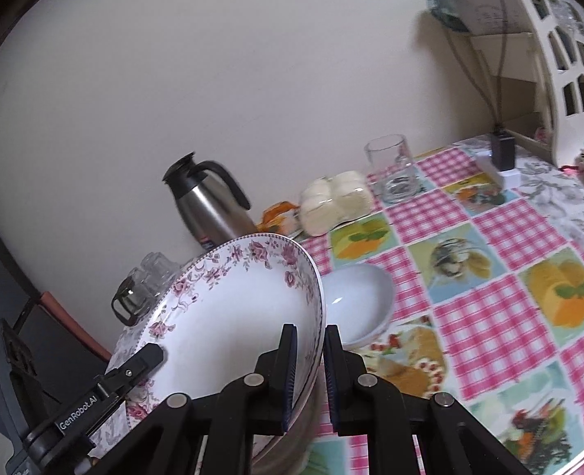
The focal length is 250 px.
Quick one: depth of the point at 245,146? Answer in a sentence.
The camera sees the point at 245,146 at a depth of 606 mm.

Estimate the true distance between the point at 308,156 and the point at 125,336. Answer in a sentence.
The Euclidean distance from the point at 308,156 to the point at 125,336 measures 777 mm.

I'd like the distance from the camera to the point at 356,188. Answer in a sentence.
In this image, the depth of the point at 356,188 is roughly 445 mm.

